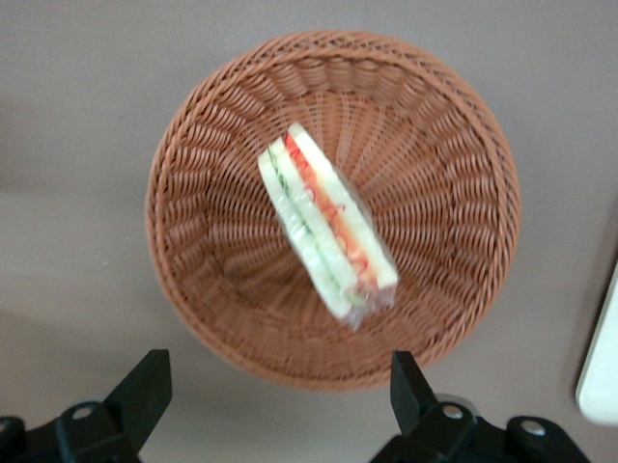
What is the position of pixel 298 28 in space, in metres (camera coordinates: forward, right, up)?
(0.303, -0.010, 0.170)

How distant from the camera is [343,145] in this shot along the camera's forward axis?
308 mm

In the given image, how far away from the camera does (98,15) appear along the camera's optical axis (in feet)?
0.99

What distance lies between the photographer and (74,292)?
37.0 cm

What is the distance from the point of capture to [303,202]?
26.0 cm

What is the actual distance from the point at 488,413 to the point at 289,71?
39.9 centimetres

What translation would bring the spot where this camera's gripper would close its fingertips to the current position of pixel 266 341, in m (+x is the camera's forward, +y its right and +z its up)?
(0.185, -0.029, -0.046)

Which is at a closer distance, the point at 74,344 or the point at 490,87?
the point at 490,87

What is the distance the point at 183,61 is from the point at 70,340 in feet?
0.98

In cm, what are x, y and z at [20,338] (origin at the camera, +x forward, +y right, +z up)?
(38.4, -30.0, -10.5)

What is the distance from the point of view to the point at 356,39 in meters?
0.25

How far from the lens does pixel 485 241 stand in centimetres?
30.3

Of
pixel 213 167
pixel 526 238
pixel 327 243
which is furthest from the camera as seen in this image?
pixel 526 238

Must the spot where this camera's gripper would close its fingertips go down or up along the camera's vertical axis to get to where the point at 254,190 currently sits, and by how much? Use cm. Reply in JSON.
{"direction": "up", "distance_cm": 9.2}

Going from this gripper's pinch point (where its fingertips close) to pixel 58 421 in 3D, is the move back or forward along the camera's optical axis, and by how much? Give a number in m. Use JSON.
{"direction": "back", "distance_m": 0.063}

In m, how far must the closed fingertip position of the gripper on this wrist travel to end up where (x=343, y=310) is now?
0.07

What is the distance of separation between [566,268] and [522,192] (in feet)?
0.30

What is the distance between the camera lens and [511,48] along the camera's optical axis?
30.6cm

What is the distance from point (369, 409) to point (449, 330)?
0.490ft

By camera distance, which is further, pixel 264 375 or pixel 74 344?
pixel 74 344

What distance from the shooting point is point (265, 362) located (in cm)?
33.7

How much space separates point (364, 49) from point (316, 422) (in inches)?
14.55

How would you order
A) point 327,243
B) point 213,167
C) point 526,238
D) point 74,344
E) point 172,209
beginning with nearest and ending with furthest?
1. point 327,243
2. point 172,209
3. point 213,167
4. point 526,238
5. point 74,344

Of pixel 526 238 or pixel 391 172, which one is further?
pixel 526 238

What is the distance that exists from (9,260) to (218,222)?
0.700ft

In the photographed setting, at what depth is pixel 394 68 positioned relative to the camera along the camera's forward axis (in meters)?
0.26

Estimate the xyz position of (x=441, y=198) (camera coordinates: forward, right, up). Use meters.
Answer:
(0.325, 0.113, 0.033)
